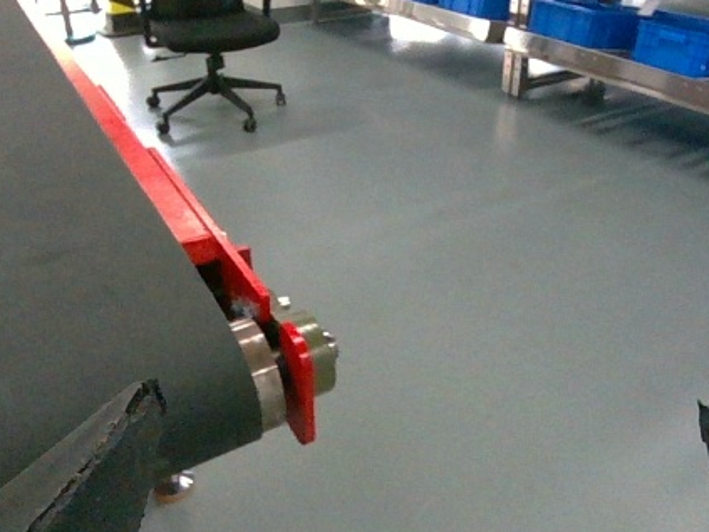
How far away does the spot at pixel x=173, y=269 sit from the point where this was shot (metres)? 0.539 metres
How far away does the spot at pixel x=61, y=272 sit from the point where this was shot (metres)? 0.535 metres
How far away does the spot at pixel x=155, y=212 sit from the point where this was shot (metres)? 0.622 metres
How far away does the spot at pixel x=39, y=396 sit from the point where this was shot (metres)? 0.423 metres
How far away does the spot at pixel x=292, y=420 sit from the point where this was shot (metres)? 0.508 metres
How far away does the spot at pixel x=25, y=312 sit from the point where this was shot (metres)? 0.491 metres
